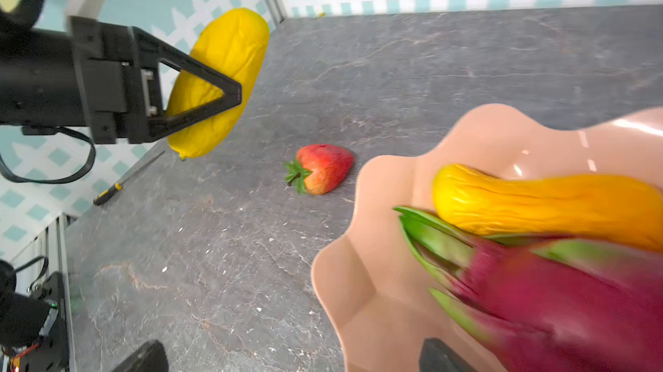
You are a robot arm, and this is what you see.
If I widen the canvas only on the side opposite where the orange-yellow oblong fruit at (552, 209) lies relative to the gripper, do I extend the right or left edge? -> left
Scanning this photo from bottom to top, which do you reach first, the orange-yellow oblong fruit at (552, 209) or the yellow oblong fruit at (232, 43)? -> the orange-yellow oblong fruit
Using top-left origin pixel coordinates, which of the dragon fruit at (581, 329) or the orange-yellow oblong fruit at (552, 209) has the maximum vertical coordinate? -> the dragon fruit
If I put my fingers on the left side of the yellow oblong fruit at (232, 43), from the camera's view, are they between the yellow oblong fruit at (232, 43) and the orange-yellow oblong fruit at (552, 209)? -> no
